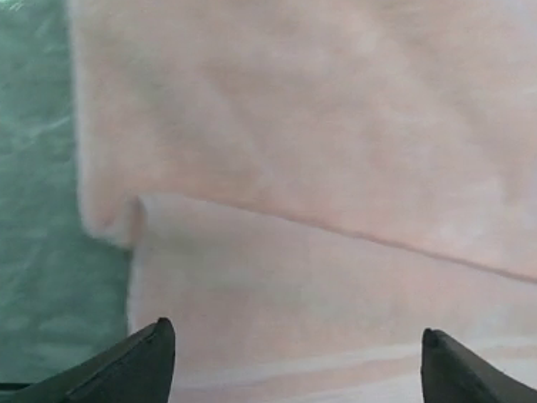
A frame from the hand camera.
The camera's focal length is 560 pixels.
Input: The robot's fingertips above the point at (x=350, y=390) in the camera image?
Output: Yes.
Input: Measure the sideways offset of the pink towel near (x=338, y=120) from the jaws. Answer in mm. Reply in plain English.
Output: The lateral offset of the pink towel near (x=338, y=120) from the gripper fingertips is 14 millimetres to the right.
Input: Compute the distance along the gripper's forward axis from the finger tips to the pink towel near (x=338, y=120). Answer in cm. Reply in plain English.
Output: For the fingertips to be even with the pink towel near (x=338, y=120), the arm must advance 18.3 centimetres.
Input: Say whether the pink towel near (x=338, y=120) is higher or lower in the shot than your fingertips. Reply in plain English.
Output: The pink towel near (x=338, y=120) is higher in the shot.
